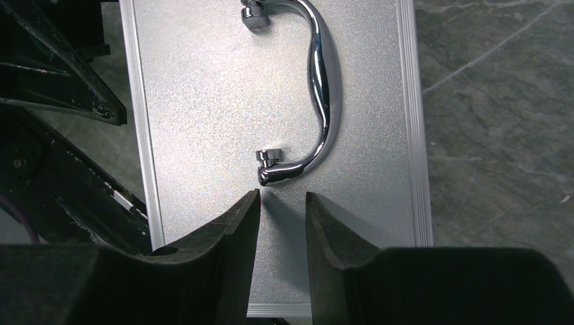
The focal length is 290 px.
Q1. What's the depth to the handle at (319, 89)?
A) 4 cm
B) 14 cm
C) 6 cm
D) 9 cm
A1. B

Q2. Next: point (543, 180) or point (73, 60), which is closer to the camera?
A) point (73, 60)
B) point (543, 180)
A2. A

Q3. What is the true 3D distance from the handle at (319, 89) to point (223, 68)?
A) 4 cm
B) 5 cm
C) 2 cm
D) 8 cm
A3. B

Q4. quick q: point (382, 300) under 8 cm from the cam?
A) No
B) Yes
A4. B

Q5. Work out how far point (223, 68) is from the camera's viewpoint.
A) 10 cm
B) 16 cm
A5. B

